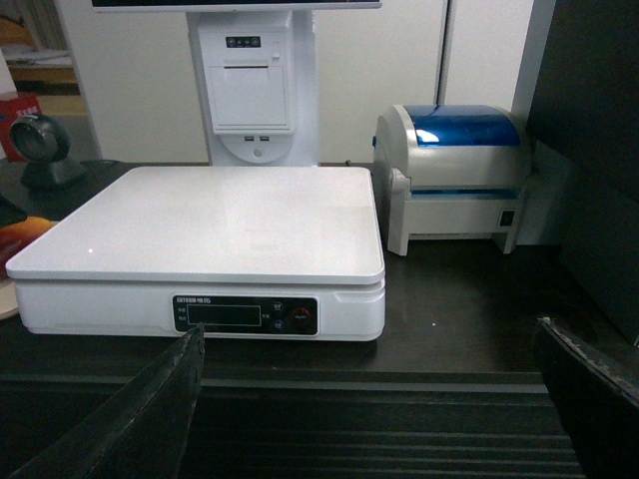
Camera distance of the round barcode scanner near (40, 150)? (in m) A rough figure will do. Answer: 0.75 metres
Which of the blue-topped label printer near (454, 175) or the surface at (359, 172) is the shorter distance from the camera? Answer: the blue-topped label printer near (454, 175)
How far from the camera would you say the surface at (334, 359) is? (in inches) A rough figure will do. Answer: 15 inches
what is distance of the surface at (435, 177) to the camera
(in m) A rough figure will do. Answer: 0.49 metres
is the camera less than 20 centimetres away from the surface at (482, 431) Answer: no
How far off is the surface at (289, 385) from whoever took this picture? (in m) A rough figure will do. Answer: 0.38 metres
